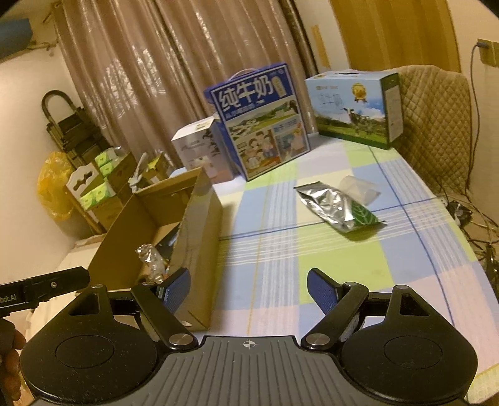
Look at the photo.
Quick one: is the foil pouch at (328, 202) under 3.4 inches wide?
yes

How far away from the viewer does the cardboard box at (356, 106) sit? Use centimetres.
54.8 centimetres

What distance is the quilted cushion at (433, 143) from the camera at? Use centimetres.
63.5 centimetres

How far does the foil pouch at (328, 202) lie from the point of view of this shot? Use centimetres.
43.0 centimetres

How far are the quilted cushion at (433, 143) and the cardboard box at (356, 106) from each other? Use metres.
0.401 metres

